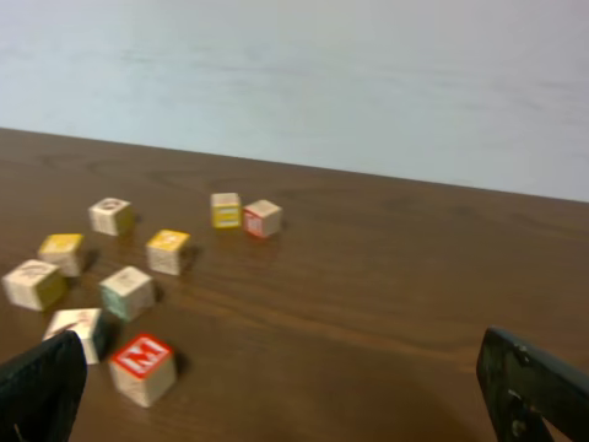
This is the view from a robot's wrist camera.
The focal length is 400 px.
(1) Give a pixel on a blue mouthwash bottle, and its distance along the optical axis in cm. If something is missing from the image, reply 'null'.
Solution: null
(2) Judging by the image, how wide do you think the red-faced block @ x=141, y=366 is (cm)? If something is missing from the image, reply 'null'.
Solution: 4.5 cm
